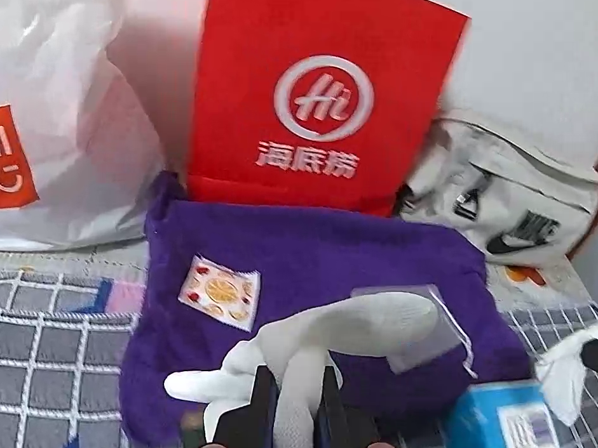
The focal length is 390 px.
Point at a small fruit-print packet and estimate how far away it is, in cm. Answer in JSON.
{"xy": [227, 294], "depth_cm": 33.5}
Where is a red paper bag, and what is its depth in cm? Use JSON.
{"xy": [322, 68], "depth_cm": 29.5}
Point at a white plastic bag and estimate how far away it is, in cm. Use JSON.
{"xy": [39, 148], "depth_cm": 22.0}
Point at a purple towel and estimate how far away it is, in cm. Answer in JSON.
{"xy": [311, 254], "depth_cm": 39.7}
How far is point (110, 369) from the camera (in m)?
0.270
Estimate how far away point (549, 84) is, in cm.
43.6
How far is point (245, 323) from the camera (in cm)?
32.5
